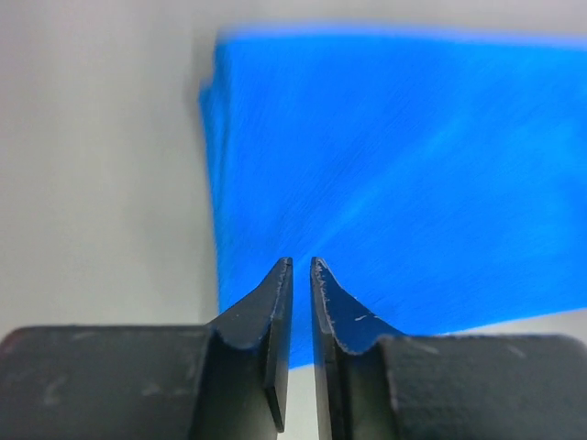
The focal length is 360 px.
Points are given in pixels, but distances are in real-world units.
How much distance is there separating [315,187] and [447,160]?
3.22 inches

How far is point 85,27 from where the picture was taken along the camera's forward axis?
0.513ft

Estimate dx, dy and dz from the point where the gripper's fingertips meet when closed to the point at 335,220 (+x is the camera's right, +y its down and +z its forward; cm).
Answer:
(2.0, -1.9, 5.0)

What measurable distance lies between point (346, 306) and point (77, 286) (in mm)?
145

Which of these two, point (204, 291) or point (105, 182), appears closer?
point (105, 182)

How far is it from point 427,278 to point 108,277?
182mm

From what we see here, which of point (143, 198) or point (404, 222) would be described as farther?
point (404, 222)

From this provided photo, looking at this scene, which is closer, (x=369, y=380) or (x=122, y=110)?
(x=369, y=380)

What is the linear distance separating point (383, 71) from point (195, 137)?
105mm

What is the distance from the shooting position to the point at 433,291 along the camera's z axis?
0.227m

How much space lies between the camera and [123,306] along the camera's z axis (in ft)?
0.592

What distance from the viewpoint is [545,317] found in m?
0.260

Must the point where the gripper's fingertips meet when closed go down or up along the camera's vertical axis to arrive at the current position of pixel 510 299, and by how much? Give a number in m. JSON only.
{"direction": "down", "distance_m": 0.035}

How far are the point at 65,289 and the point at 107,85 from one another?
0.324 ft

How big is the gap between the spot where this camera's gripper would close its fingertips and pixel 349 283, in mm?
68

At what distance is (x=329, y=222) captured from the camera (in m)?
0.198

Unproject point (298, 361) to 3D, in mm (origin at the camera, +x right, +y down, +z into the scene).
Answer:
(0, 79, 200)

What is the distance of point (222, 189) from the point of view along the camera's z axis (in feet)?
0.586

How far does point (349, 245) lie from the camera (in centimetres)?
20.4

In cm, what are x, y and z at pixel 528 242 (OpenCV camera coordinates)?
(15.6, 1.5, 24.0)

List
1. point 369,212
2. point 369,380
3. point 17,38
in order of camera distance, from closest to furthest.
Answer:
1. point 369,380
2. point 17,38
3. point 369,212

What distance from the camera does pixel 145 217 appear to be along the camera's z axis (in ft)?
0.578

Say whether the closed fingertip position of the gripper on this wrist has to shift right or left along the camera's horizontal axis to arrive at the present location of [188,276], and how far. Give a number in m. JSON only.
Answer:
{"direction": "left", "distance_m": 0.058}

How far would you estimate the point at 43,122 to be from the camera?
158 mm

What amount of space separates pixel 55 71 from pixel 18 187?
2.15 inches

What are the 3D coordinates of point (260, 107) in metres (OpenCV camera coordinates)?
(-0.019, -0.056, 0.179)

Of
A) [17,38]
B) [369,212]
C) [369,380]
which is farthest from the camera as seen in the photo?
[369,212]
